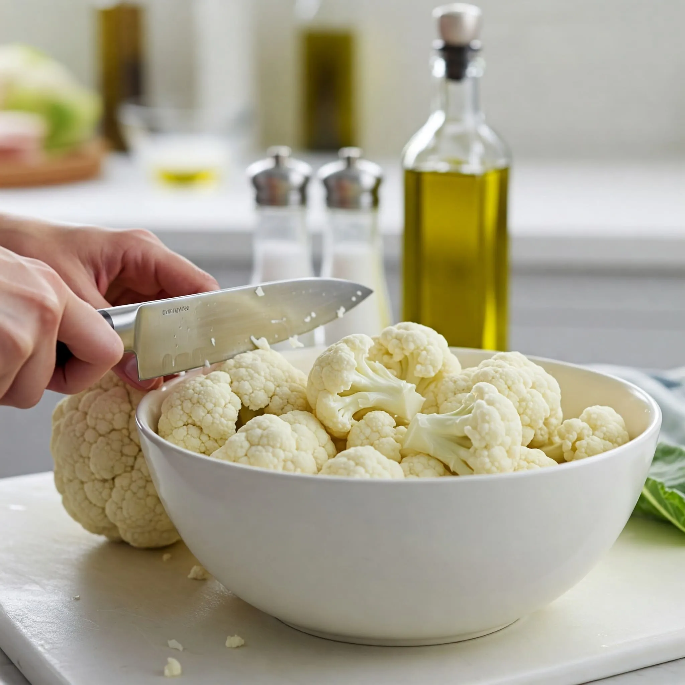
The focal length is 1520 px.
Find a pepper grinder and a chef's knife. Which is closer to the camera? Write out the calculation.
Pepper grinder: pixel (355, 240), depth ≈ 98.7 cm
Chef's knife: pixel (226, 322), depth ≈ 78.9 cm
Comparison: 78.9 < 98.7
Closer to the camera: chef's knife
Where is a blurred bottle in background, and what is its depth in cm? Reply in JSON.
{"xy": [457, 201], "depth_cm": 97.3}
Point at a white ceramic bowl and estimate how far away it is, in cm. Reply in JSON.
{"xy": [408, 531], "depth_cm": 66.0}
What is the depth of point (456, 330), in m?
0.99
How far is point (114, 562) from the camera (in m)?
0.78
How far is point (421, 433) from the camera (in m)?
0.70
